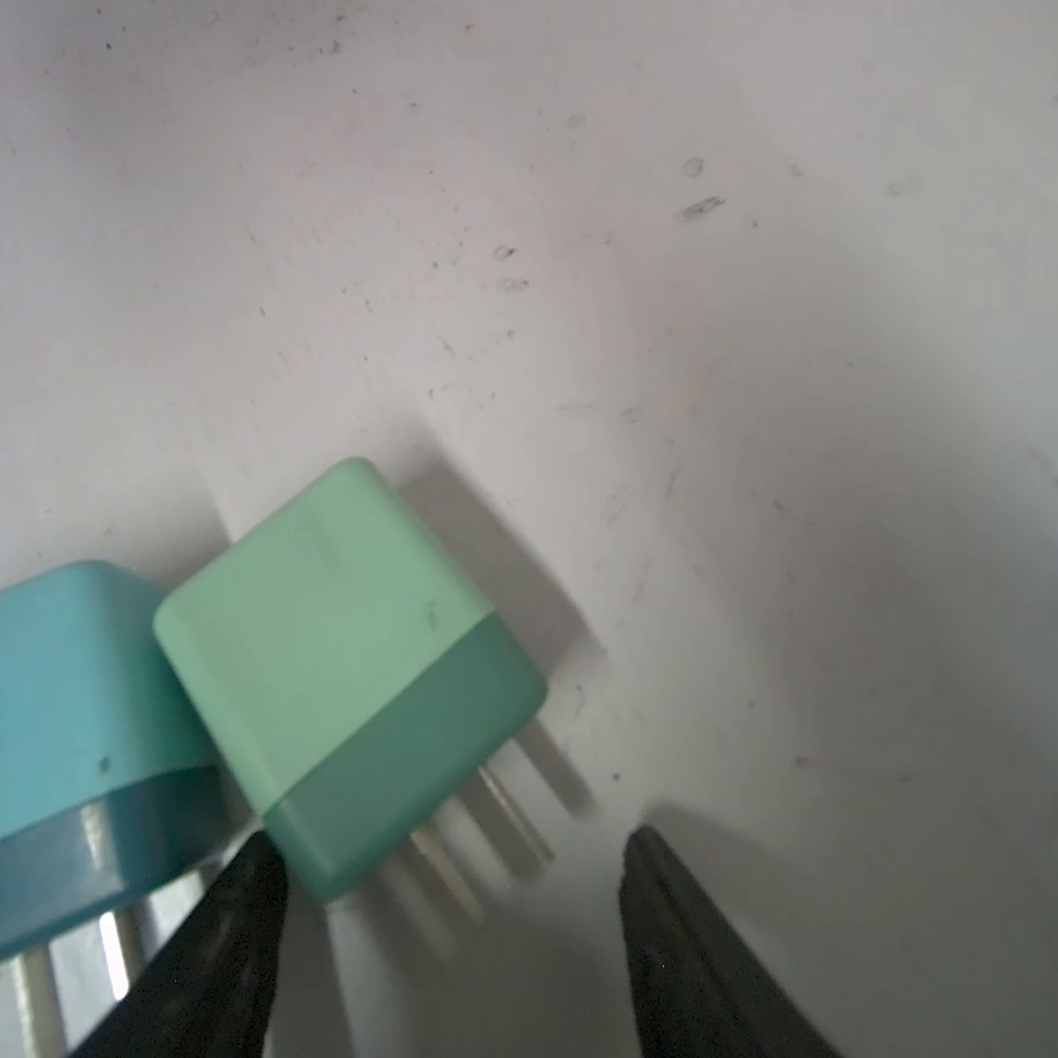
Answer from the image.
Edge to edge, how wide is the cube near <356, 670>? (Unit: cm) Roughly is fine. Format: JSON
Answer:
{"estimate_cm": 4}
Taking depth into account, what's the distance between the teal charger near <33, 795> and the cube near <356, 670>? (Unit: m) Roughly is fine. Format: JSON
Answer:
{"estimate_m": 0.04}
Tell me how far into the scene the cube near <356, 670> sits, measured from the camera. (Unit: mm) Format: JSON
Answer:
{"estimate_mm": 81}
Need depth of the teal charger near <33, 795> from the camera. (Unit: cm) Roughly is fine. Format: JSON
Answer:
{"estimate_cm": 8}
